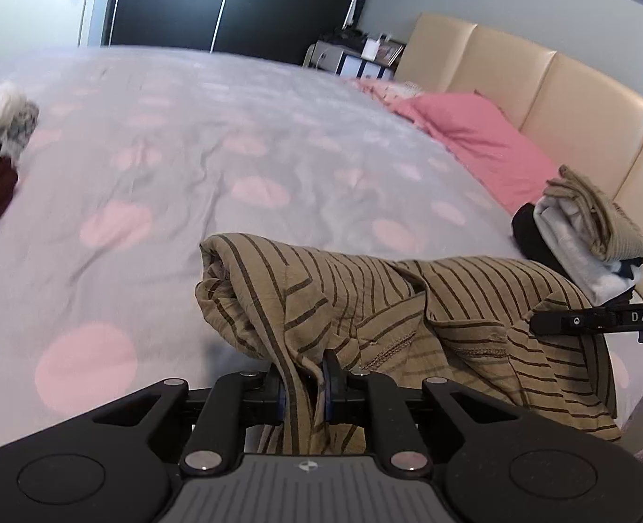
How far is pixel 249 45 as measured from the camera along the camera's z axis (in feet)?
6.71

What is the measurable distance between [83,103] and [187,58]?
70.8cm

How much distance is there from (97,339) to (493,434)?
234mm

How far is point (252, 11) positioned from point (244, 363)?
2.45 m

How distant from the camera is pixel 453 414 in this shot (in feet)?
0.24

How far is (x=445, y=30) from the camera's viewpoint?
1.36m

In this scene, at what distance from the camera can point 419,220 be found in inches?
19.48

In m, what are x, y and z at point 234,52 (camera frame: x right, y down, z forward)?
(-0.582, -1.440, 2.043)

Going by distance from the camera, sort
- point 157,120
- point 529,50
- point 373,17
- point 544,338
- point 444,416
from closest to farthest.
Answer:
point 444,416
point 544,338
point 157,120
point 529,50
point 373,17

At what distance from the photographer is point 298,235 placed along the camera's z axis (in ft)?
1.19

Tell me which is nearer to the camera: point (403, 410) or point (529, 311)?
point (403, 410)

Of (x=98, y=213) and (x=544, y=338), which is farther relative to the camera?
(x=98, y=213)

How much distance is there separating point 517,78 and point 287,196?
3.966ft

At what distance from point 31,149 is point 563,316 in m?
0.62

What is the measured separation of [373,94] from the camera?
4.341 ft

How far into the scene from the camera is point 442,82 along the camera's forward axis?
56.13 inches

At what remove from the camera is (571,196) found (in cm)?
43.4

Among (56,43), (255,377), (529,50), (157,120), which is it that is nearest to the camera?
(255,377)

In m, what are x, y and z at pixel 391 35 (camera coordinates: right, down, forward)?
(0.456, -1.435, 1.859)

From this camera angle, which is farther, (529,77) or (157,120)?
(529,77)

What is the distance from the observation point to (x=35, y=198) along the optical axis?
10.69 inches

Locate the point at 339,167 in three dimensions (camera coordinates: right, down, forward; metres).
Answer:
(0.030, -0.151, 0.552)

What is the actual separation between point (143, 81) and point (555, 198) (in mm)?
901
